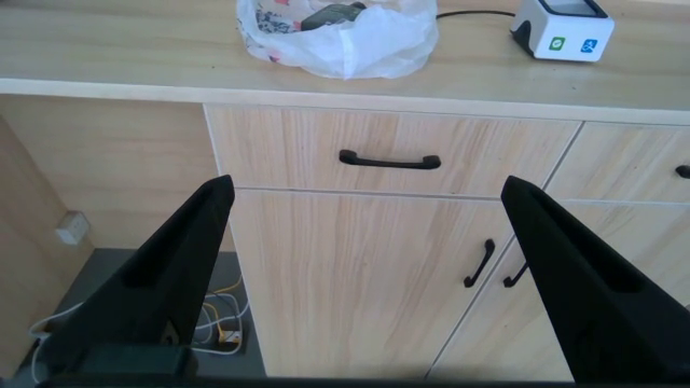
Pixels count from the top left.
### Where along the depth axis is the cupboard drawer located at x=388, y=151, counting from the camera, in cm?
46.0 cm

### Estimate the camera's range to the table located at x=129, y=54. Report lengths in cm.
44.9 cm

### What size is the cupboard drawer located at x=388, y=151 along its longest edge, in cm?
44.3 cm

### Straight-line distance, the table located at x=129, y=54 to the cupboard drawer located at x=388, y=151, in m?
0.350 m

